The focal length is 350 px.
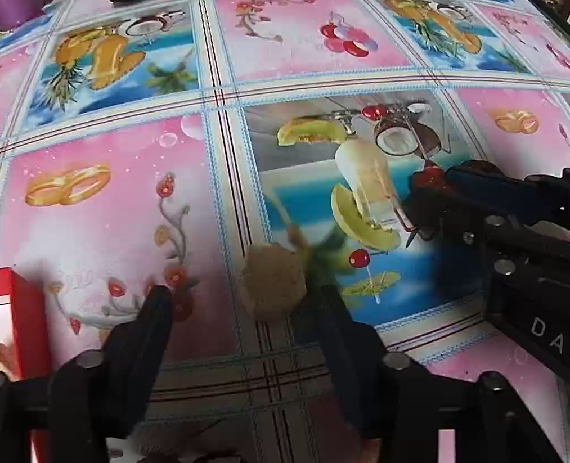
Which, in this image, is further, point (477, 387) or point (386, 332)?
point (386, 332)

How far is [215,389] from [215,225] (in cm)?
7.0

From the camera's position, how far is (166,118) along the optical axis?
0.176 metres

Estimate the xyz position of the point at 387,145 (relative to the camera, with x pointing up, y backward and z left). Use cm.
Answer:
(4.5, -17.7, -5.6)

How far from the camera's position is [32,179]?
0.508 ft

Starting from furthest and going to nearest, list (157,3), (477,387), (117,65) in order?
(157,3) → (117,65) → (477,387)

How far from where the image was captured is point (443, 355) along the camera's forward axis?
130mm

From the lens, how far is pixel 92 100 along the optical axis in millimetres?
183

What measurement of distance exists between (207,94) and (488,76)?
0.701ft

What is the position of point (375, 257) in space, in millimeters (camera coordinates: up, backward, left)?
(-12, -149, -40)

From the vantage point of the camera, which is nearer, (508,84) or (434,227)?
(434,227)

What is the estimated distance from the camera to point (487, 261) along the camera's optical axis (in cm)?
9.6

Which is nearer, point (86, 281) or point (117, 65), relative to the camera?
point (86, 281)

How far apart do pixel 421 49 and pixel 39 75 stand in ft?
0.976

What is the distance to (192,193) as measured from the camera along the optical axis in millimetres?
157

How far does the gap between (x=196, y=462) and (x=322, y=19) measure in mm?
288

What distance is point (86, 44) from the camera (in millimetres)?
213

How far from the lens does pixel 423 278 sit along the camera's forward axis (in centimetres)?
14.6

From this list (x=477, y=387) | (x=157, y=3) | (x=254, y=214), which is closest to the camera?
(x=477, y=387)

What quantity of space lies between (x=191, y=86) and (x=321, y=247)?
124mm

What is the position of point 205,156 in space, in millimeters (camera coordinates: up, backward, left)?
(38, -167, 40)

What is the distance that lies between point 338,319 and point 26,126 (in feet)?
0.716

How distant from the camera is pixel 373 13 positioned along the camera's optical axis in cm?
24.4
